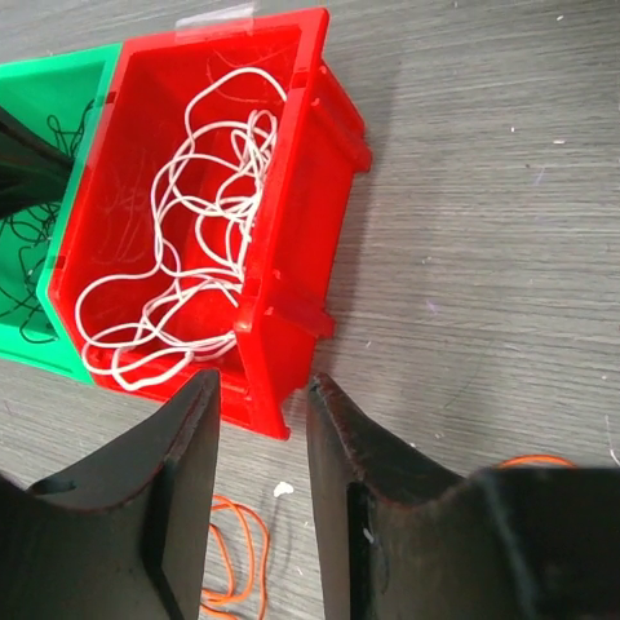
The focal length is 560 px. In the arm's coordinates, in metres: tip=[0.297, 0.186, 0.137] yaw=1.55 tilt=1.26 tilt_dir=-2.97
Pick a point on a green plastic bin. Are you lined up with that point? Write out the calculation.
Green plastic bin: pixel (47, 87)
Going straight down, the gripper lands at: (400, 435)
Offset right in the image ≈ -0.179 m
Offset up in the image ≈ 0.212 m
Image right, in the arm's axes = (cos(yaw), sin(yaw)) = (cos(1.55), sin(1.55)) = (0.021, 1.000)
Image up, in the arm's axes = (-sin(yaw), cos(yaw)) = (-1.000, 0.021)
Move = offset right * image right + offset up * image up = -0.179 * (0.021, 1.000) + 0.212 * (-1.000, 0.021) = (-0.216, -0.175) m
New position = tip + move = (0.297, 0.186) + (-0.216, -0.175) = (0.081, 0.011) m
Length of the move = sqrt((-0.216)^2 + (-0.175)^2) = 0.278 m
Lined up (within 0.02 m)? 0.278 >= 0.02, so no
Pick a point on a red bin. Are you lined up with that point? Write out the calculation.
Red bin: pixel (173, 63)
Going straight down, the gripper lands at: (400, 435)
Offset right in the image ≈ -0.078 m
Offset up in the image ≈ 0.180 m
Image right, in the arm's axes = (cos(yaw), sin(yaw)) = (cos(1.55), sin(1.55)) = (0.021, 1.000)
Image up, in the arm's axes = (-sin(yaw), cos(yaw)) = (-1.000, 0.021)
Move = offset right * image right + offset up * image up = -0.078 * (0.021, 1.000) + 0.180 * (-1.000, 0.021) = (-0.182, -0.074) m
New position = tip + move = (0.297, 0.186) + (-0.182, -0.074) = (0.115, 0.112) m
Length of the move = sqrt((-0.182)^2 + (-0.074)^2) = 0.196 m
Lined up (within 0.02 m)? 0.196 >= 0.02, so no
